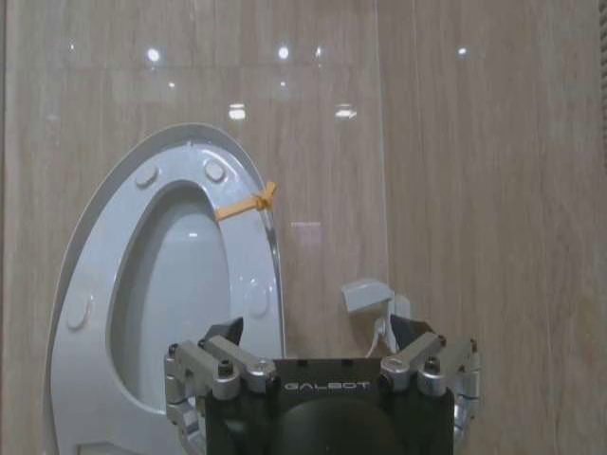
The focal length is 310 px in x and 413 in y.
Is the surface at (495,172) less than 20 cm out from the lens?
No

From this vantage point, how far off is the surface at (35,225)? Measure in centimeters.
83.3 cm

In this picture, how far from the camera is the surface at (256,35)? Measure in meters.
0.901 m

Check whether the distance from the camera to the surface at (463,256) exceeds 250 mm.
Yes

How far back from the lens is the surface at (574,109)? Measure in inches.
11.4 in

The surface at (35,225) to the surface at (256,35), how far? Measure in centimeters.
72.7 cm

